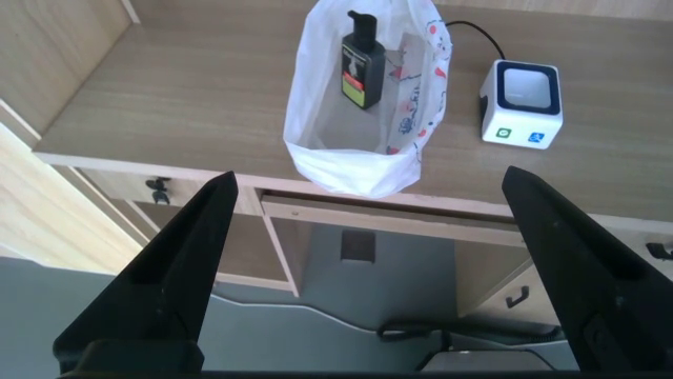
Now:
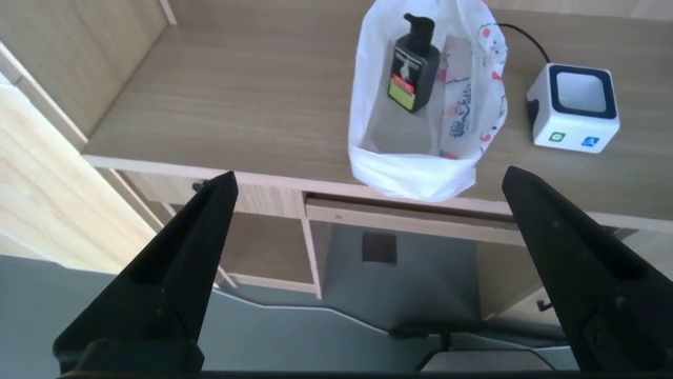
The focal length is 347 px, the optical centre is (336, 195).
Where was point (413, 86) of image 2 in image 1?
[362, 83]
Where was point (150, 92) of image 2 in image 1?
[108, 90]
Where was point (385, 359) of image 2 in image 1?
[360, 356]
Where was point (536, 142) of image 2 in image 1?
[485, 138]
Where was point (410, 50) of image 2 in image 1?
[356, 47]
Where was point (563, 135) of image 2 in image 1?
[509, 131]
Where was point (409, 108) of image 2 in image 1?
[361, 105]
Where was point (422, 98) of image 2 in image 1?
[372, 95]
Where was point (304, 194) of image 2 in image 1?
[258, 191]
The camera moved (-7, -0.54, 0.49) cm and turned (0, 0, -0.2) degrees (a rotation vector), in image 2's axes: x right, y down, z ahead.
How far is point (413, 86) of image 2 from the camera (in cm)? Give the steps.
Match in image 1: (362, 83)
Lens distortion: small
With the camera's turn undone = (362, 83) rotated by (0, 0, 0.2) degrees = (362, 83)
Parallax in x = 362 - 413 = -51 px
Pixels from centre = 362 - 336 = 26 px
Depth = (focal length * move right - pixels from centre * move ahead) / parallax = (347 * (-7) - 26 * 0.49) / (-51) = (-2429 - 12.74) / (-51) = -2441.74 / (-51) = 47.9 cm
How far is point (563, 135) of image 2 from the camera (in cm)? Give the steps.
Match in image 1: (509, 131)
Lens distortion: small
With the camera's turn undone = (509, 131) rotated by (0, 0, 0.2) degrees = (509, 132)
Parallax in x = 509 - 563 = -54 px
Pixels from centre = 509 - 336 = 173 px
Depth = (focal length * move right - pixels from centre * move ahead) / parallax = (347 * (-7) - 173 * 0.49) / (-54) = (-2429 - 84.77) / (-54) = -2513.77 / (-54) = 46.6 cm
